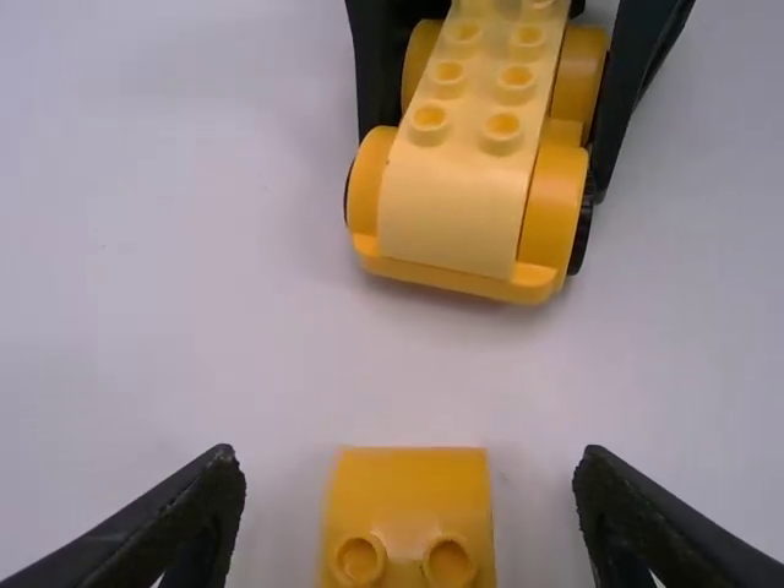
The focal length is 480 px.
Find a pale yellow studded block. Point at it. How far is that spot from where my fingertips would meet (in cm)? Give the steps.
Where the fingertips would meet: at (404, 472), depth ≈ 9.5 cm
Pale yellow studded block: at (456, 183), depth ≈ 10.7 cm
Forward = object depth - fingertip depth = 10.7 - 9.5 = 1.2 cm
Right of the fingertips ≈ 1.1 cm
Down from the fingertips ≈ -6.0 cm
Straight-line distance = √(forward² + right² + down²) = √(1.2² + 1.1² + (-6.0)²) = 6.2 cm
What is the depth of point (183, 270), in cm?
15.0
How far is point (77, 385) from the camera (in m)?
0.135
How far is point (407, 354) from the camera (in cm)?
12.8
